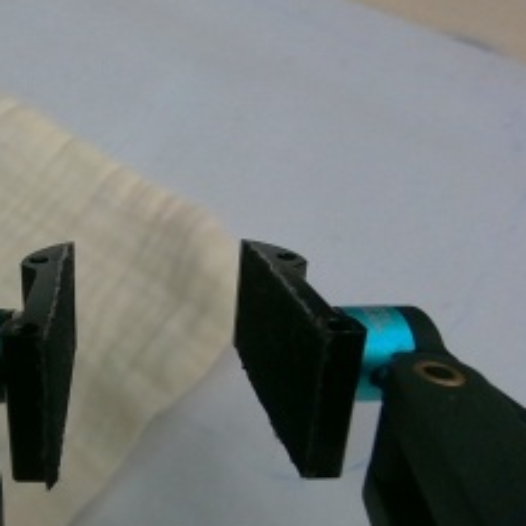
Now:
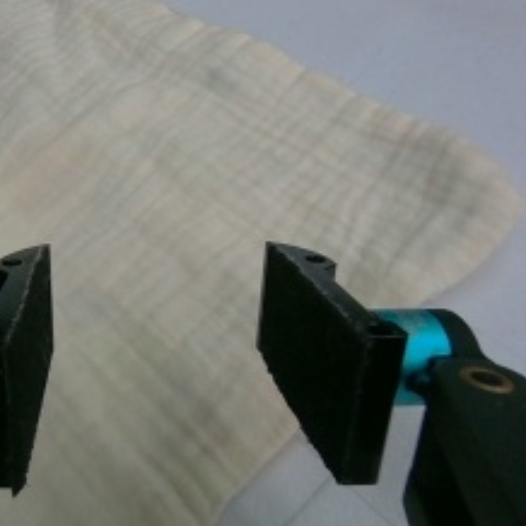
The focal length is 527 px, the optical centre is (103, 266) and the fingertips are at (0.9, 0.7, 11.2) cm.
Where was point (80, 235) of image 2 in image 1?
out of view
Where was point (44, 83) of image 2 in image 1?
out of view
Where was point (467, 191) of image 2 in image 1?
[202, 286]
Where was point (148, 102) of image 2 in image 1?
out of view
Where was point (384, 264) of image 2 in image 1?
[119, 375]
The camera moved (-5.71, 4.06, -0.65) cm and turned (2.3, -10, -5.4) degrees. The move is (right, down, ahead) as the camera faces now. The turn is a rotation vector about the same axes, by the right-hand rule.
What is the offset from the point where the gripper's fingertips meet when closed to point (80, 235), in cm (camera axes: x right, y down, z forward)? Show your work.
Same point in image 1: out of view, so can't triangulate
Estimated depth ≈ 18.9 cm
Right of the camera = (x − centre x) × depth / focal length = (80 − 103) × 18.9 / 527 = -0.8 cm
Down from the camera = (y − centre y) × depth / focal length = (235 − 266) × 18.9 / 527 = -1.1 cm
From the fingertips = (right, down, depth) − fingertips = (-0.8, -1.1, 18.9) − (0.9, 0.7, 11.2) = (-1.7, -1.8, 7.7) cm
Is that point where the fingertips would close? no
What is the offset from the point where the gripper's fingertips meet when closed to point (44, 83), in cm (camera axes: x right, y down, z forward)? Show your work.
Same point in image 1: out of view, so can't triangulate
Estimated depth ≈ 24.3 cm
Right of the camera = (x − centre x) × depth / focal length = (44 − 103) × 24.3 / 527 = -2.7 cm
Down from the camera = (y − centre y) × depth / focal length = (83 − 266) × 24.3 / 527 = -8.4 cm
From the fingertips = (right, down, depth) − fingertips = (-2.7, -8.4, 24.3) − (0.9, 0.7, 11.2) = (-3.6, -9.1, 13.1) cm
Is that point where the fingertips would close? no
